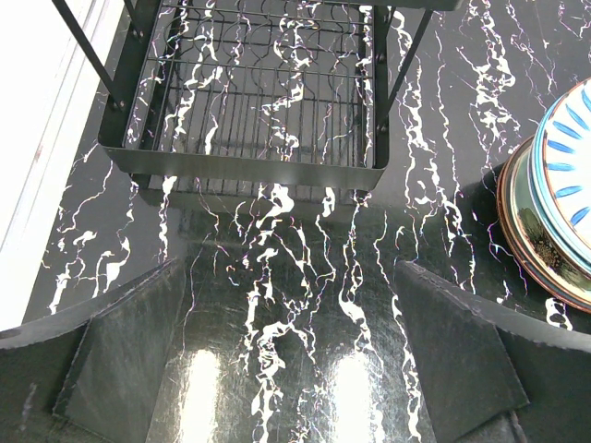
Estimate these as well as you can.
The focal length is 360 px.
As the crow flies, the surface at <178, 70> to the surface at <391, 70> is 276 mm.
As the crow flies, the surface at <261, 154> to the surface at <320, 329> is 206 mm.
As the crow flies, the surface at <247, 379> to the surface at <472, 184> is 330 mm.
The surface at <472, 184> sits deeper in the scene than the surface at <320, 329>, by 68 mm.
The additional distance from the camera to the surface at <261, 154>, beyond the surface at <247, 379>, is 84 mm.
The estimated depth of the surface at <476, 171> from the camera is 429 mm.
The photo places the surface at <178, 70> at a depth of 454 mm.
